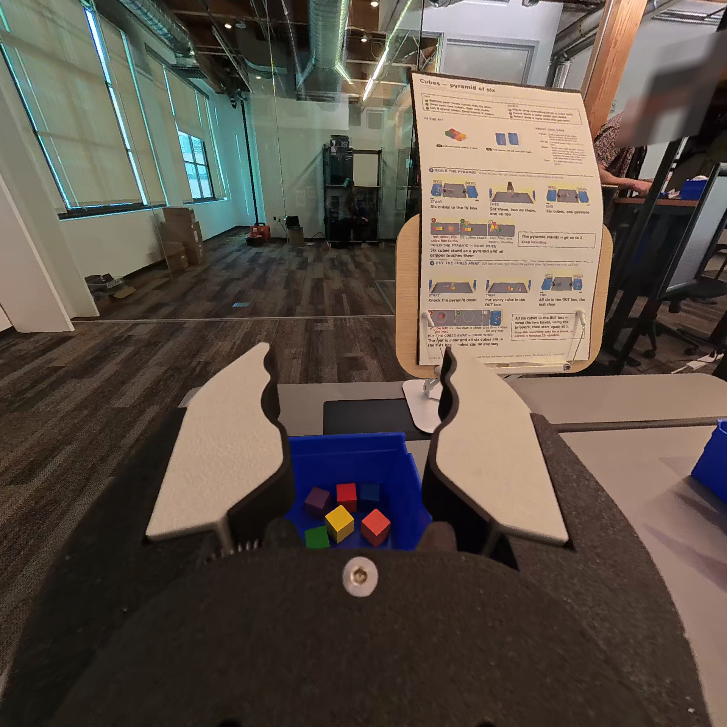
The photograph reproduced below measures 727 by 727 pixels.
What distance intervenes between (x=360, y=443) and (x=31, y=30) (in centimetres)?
488.3

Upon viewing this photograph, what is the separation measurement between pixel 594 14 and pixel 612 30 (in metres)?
1.340

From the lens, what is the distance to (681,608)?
0.319 meters

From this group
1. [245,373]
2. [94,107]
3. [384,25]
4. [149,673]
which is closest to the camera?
[149,673]

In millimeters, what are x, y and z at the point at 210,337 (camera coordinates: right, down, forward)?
(-1245, -211, 2479)

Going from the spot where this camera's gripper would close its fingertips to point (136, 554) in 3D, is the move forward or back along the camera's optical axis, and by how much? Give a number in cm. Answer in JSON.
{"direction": "back", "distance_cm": 8.9}

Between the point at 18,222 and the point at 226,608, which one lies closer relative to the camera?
the point at 226,608

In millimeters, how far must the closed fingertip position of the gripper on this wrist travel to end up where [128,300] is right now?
4008

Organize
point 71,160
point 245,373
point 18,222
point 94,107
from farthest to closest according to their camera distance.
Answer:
point 94,107, point 71,160, point 18,222, point 245,373

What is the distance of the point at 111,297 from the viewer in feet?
10.616

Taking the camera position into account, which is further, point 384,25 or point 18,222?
point 384,25

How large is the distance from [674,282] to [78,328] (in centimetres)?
371.3

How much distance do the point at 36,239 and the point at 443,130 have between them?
133.96 inches

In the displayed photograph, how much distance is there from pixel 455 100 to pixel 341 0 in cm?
451.7

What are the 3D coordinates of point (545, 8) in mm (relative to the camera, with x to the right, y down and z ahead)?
(1749, -3408, 2931)

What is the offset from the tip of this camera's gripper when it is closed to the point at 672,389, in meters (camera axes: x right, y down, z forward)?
(0.699, 0.066, 0.544)

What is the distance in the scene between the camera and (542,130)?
1.519 ft

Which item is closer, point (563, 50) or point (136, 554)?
point (136, 554)

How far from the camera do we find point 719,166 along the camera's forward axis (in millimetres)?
686

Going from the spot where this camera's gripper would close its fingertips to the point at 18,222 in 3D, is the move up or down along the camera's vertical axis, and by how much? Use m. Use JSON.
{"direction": "up", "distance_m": 0.972}

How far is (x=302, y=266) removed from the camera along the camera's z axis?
480.1 centimetres

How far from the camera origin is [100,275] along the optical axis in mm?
3247

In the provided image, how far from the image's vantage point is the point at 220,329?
2.642 meters

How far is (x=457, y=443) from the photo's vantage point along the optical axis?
79 millimetres

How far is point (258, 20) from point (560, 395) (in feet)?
19.125

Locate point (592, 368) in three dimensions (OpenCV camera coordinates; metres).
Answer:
(1.532, 0.034, 2.041)

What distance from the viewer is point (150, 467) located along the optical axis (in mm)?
71
